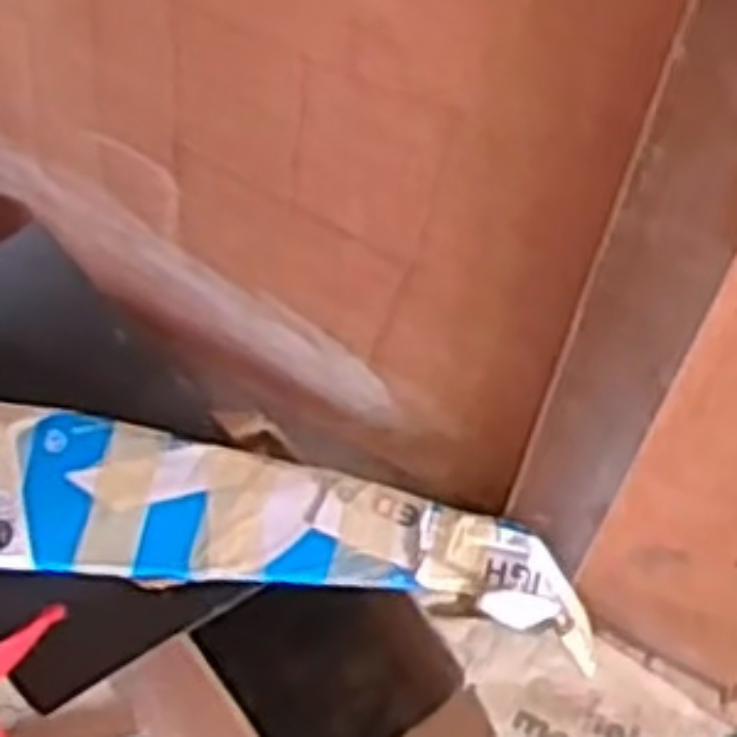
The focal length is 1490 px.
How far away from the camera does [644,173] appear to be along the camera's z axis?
455 mm

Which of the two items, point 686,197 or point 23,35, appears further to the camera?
point 23,35

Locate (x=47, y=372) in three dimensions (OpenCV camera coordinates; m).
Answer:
(-0.158, 0.002, 0.732)

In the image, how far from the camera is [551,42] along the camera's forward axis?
461 mm

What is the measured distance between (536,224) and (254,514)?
193 millimetres

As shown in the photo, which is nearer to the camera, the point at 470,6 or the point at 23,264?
the point at 470,6

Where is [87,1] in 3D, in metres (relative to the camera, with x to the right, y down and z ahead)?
(-0.110, -0.144, 0.581)

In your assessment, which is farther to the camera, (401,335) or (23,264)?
(23,264)

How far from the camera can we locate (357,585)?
0.635 meters

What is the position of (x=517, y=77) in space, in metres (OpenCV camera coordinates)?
(0.048, -0.094, 0.481)

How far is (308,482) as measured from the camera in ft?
2.155

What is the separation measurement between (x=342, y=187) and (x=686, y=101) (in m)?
0.192

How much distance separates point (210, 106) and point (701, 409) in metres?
0.225

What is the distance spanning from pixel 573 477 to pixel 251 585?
145 mm

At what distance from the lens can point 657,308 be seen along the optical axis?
0.502 metres

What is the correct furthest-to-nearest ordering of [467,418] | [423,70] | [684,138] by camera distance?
[467,418] > [423,70] > [684,138]

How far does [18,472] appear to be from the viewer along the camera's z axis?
651 mm

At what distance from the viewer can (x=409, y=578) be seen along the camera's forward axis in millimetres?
636

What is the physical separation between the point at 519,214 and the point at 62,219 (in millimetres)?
284

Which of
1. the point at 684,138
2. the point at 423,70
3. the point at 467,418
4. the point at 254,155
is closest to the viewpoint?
the point at 684,138

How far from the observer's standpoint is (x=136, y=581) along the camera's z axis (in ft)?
2.073

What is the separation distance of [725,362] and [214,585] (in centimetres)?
23.6

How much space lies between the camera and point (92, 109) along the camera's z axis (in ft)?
2.069
